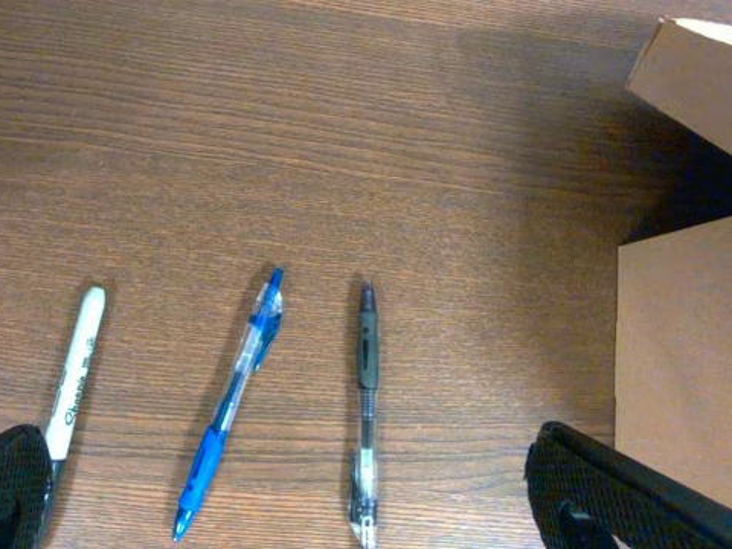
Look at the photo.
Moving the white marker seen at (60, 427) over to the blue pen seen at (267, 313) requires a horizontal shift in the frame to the right.
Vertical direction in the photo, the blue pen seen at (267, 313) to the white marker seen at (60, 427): down.
